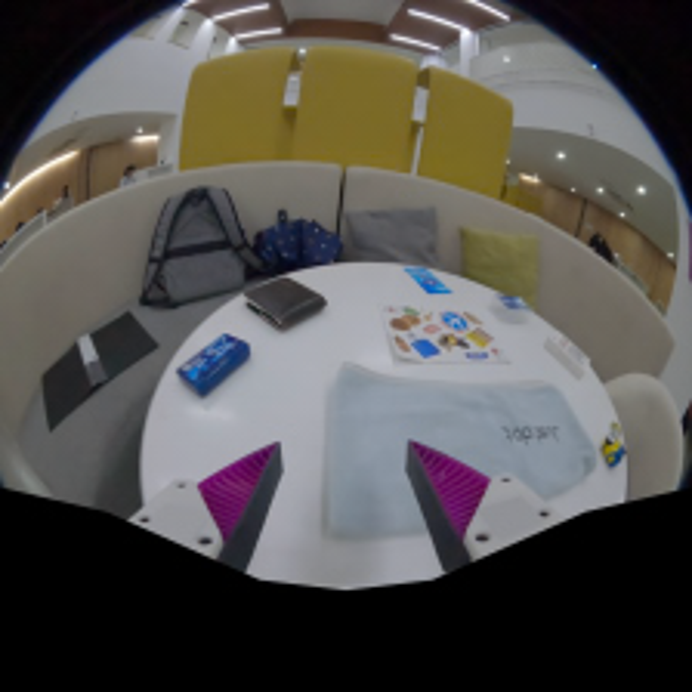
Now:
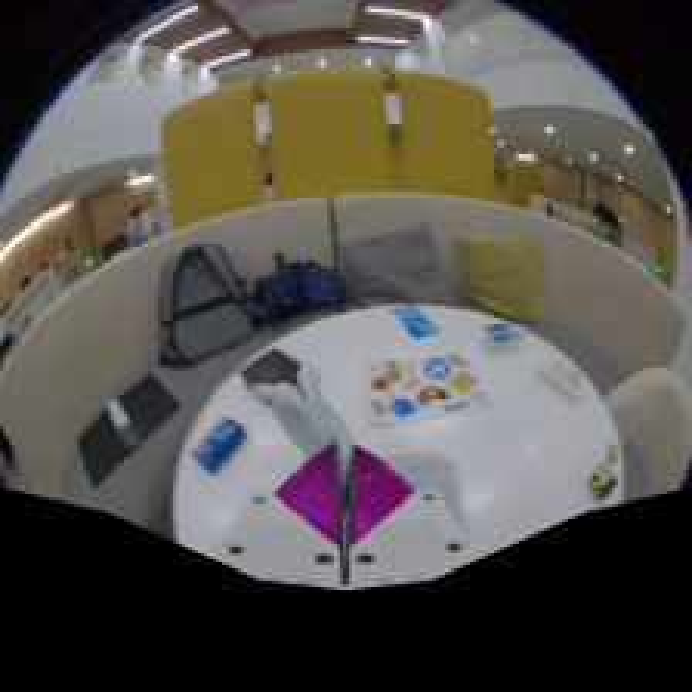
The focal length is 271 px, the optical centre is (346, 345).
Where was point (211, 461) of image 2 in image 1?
[201, 381]
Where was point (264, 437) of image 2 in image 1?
[270, 359]
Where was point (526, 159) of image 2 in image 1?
[530, 180]
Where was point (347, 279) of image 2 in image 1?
[347, 246]
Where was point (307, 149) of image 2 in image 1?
[331, 118]
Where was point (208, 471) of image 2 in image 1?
[195, 393]
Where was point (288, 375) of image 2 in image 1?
[301, 300]
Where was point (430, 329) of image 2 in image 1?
[443, 289]
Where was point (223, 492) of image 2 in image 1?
[213, 419]
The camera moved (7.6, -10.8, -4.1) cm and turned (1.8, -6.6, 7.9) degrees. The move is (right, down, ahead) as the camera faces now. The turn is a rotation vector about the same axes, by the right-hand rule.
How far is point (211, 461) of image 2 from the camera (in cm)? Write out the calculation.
Same point in image 1: (201, 381)
Lens distortion: too large to triangulate
Estimated depth: about 34.6 cm
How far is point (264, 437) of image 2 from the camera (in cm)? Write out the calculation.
Same point in image 1: (270, 359)
Lens distortion: too large to triangulate
Estimated depth: about 40.8 cm
